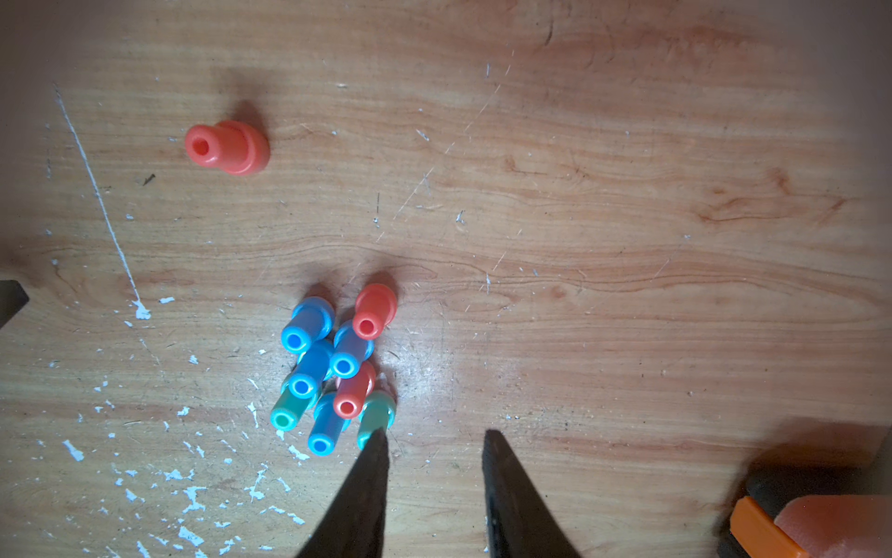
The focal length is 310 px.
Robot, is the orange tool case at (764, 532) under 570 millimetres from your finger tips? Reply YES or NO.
YES

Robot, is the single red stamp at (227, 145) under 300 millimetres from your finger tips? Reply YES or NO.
YES

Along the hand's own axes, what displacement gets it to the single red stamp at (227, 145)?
103 millimetres to the left, 71 millimetres up, 98 millimetres forward

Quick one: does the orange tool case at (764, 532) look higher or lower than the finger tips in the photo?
lower

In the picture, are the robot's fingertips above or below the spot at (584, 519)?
above

